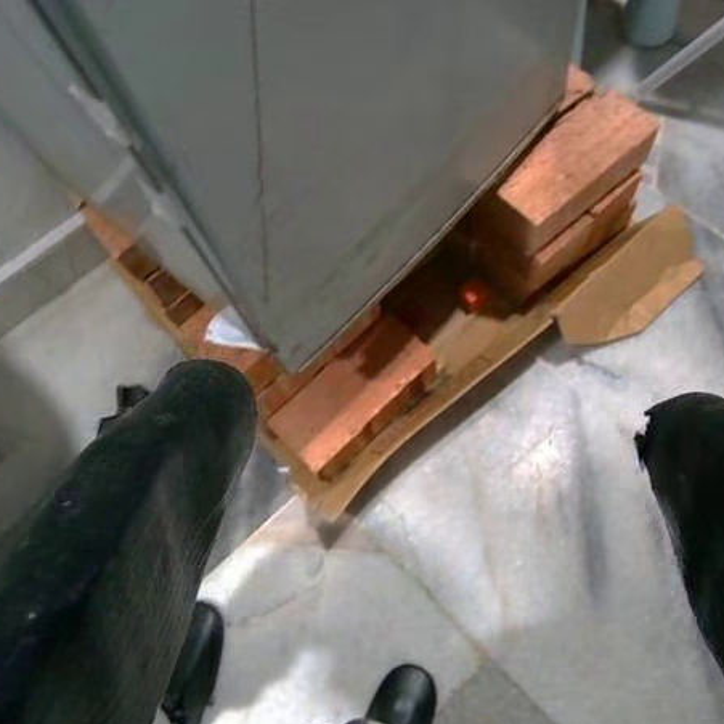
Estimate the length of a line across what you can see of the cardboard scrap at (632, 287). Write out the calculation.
Physical size ≈ 11.3 cm
Edge pixels: (602, 248), (656, 317)
Size in the image = sqrt((656 - 602)^2 + (317 - 248)^2) = 88 px
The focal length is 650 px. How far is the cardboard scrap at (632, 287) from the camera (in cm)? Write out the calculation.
Depth = focal length * physical size / size in the image = 650 * 11.3 / 88 = 83.5 cm
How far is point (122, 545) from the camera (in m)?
0.062
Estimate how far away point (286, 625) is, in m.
0.710
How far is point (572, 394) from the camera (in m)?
0.782
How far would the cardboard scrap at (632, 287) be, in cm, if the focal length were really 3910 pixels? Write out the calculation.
Depth = focal length * physical size / size in the image = 3910 * 11.3 / 88 = 502.1 cm
